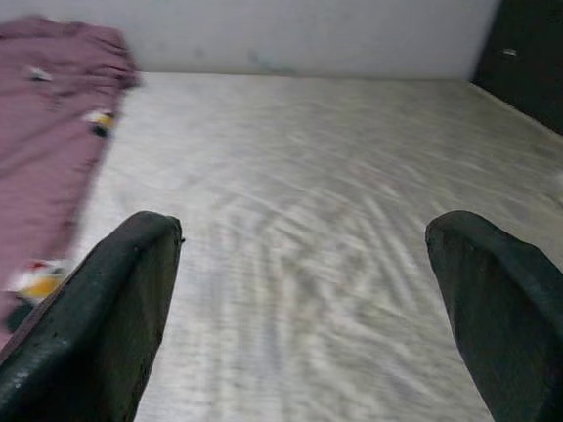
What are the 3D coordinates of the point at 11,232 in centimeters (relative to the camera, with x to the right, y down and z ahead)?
(-41.3, 3.2, 59.9)

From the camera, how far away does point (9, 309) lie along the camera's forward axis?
488 millimetres

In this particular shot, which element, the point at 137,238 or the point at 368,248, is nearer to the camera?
the point at 137,238

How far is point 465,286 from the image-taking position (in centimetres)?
8.8

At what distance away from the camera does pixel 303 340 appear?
519 millimetres

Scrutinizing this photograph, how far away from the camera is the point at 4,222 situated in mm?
614

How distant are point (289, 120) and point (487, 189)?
50.7 cm

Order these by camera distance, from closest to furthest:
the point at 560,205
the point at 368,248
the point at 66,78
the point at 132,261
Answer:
the point at 132,261 < the point at 368,248 < the point at 560,205 < the point at 66,78

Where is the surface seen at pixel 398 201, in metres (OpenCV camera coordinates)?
(0.236, -0.019, 0.803)

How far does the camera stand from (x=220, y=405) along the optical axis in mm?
442

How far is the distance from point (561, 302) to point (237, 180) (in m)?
0.759

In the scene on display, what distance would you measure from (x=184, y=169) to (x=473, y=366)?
781mm

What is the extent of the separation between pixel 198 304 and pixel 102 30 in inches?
38.98

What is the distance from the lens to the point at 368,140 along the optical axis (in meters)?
1.013

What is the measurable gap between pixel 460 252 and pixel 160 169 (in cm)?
78.2

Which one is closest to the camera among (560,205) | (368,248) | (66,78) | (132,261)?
(132,261)

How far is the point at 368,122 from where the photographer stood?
1.107 m

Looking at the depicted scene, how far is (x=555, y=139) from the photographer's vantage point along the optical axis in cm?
114.8

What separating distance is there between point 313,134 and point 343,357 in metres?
0.633

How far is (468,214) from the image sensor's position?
97 millimetres

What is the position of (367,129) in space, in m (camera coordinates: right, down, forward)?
(0.231, -0.220, 1.069)

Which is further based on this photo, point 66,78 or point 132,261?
point 66,78

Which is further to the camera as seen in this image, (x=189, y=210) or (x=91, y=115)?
(x=91, y=115)
